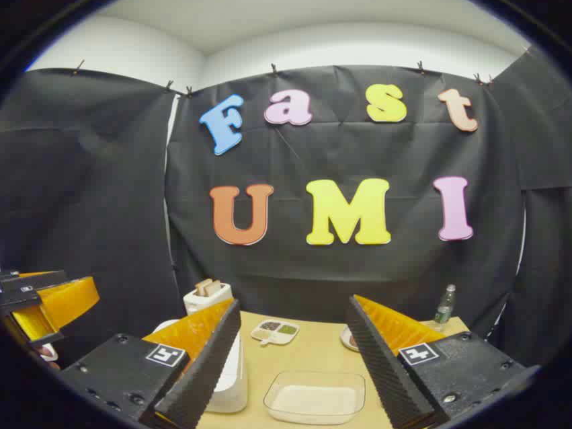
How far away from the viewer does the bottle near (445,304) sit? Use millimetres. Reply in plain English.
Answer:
It's about 518 millimeters away.
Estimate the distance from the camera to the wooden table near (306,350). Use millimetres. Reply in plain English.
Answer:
Roughly 580 millimeters from the viewpoint.
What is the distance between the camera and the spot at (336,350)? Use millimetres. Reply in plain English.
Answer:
Roughly 564 millimeters from the viewpoint.
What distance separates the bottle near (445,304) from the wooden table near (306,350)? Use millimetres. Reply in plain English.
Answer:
Close to 501 millimeters.
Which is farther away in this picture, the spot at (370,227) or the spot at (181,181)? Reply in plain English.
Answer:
The spot at (181,181), it's more distant.
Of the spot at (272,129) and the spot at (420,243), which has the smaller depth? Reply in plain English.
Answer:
I'd say the spot at (420,243).
